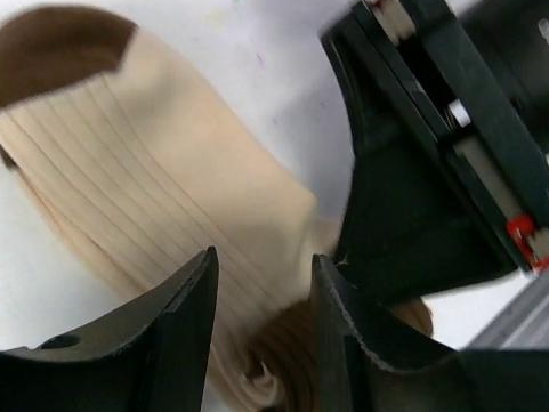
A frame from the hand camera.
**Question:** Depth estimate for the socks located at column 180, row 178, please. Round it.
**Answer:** It's roughly 7in from the lens.

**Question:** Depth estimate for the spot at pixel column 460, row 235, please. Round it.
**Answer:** It's roughly 6in from the lens.

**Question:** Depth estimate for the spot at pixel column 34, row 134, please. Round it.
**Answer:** It's roughly 6in from the lens.

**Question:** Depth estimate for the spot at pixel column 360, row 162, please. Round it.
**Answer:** It's roughly 6in from the lens.

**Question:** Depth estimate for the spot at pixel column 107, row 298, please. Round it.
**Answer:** It's roughly 6in from the lens.

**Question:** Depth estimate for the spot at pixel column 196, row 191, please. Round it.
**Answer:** It's roughly 7in from the lens.

